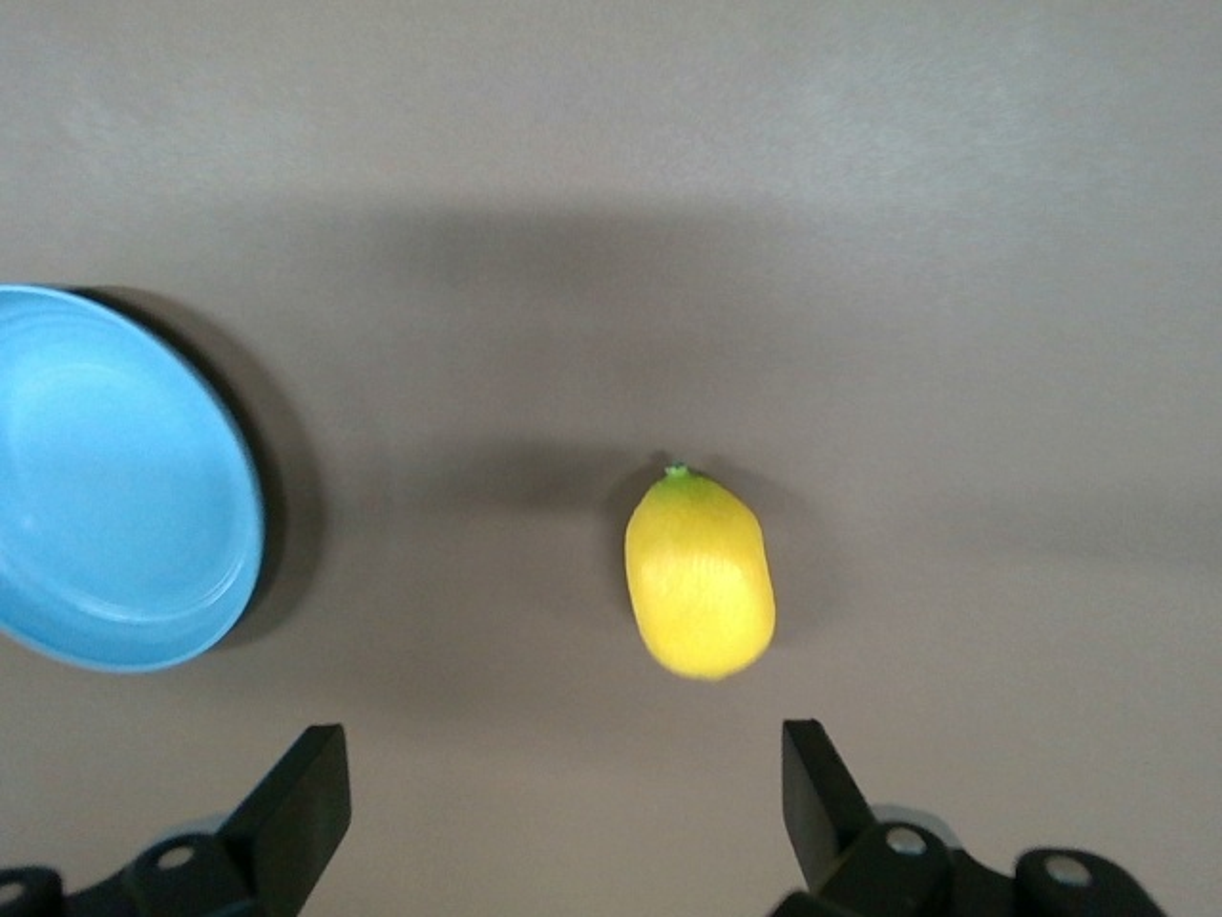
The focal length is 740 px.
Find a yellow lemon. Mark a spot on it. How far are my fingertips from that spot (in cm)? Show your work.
Where the fingertips would meet: pixel (567, 730), depth ≈ 16.4 cm
Yellow lemon: pixel (701, 575), depth ≈ 28.5 cm
Forward = object depth - fingertip depth = 28.5 - 16.4 = 12.1 cm
Right of the fingertips ≈ 4.4 cm
Down from the fingertips ≈ -1.6 cm
Distance = √(forward² + right² + down²) = √(12.1² + 4.4² + (-1.6)²) = 13.0 cm
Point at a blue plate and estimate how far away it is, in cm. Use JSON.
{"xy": [115, 480], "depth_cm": 36.5}
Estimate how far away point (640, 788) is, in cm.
39.1
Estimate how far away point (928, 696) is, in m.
0.35
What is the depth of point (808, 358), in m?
0.31
